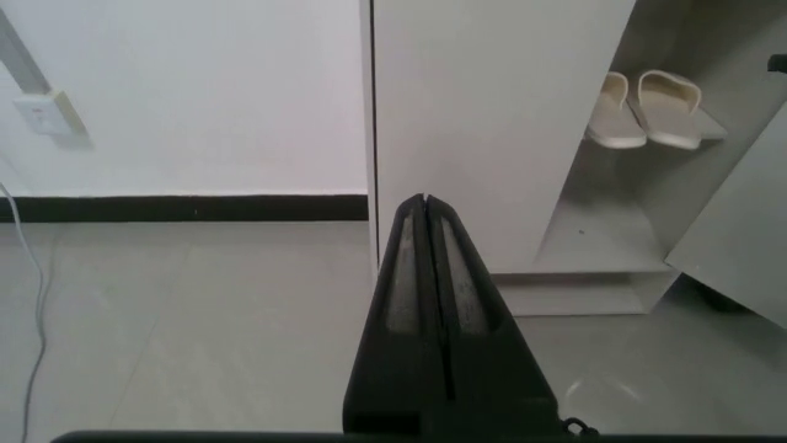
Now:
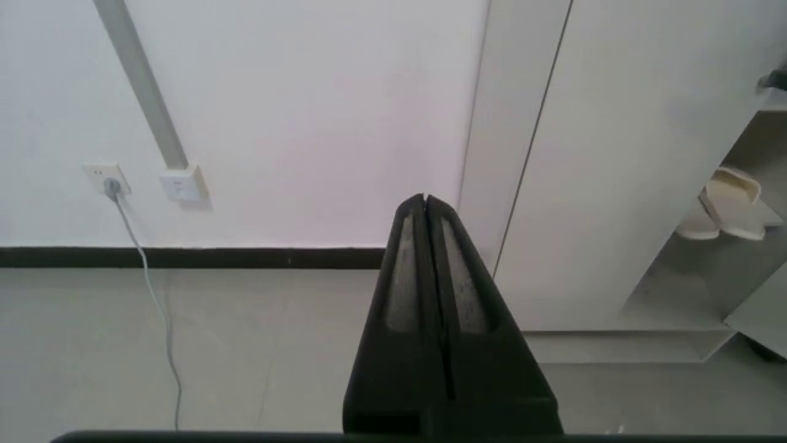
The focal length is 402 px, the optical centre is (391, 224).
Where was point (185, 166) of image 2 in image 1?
[45, 91]
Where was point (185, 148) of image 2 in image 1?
[40, 67]
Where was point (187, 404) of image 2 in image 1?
[49, 367]
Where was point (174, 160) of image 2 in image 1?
[29, 83]
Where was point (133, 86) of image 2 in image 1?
out of view
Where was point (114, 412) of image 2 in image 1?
out of view
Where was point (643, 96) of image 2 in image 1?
out of view
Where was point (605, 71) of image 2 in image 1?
out of view
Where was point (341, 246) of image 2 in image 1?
[247, 194]
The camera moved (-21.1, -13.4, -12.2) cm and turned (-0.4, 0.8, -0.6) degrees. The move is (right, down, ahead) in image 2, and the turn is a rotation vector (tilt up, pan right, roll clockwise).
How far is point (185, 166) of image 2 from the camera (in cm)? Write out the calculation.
In image 1: (45, 91)
Lens distortion: small
Corrected for the turn = (45, 91) rotated by (0.4, -0.8, 0.6) degrees = (36, 83)
Disparity in x = 36 - 185 = -149 px
Pixels from centre = 36 - 391 = -355 px
Depth = (focal length × move right - pixels from centre × move ahead) / disparity = (402 × (-21.1) - (-355) × (-12.2)) / (-149) = (-8482.2 - 4331) / (-149) = -12813.2 / (-149) = 86.0 cm
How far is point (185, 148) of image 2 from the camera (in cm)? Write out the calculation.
In image 1: (40, 67)
Lens distortion: small
Corrected for the turn = (40, 67) rotated by (0.4, -0.8, 0.6) degrees = (31, 58)
Disparity in x = 31 - 185 = -154 px
Pixels from centre = 31 - 391 = -360 px
Depth = (focal length × move right - pixels from centre × move ahead) / disparity = (402 × (-21.1) - (-360) × (-12.2)) / (-154) = (-8482.2 - 4392) / (-154) = -12874.2 / (-154) = 83.6 cm
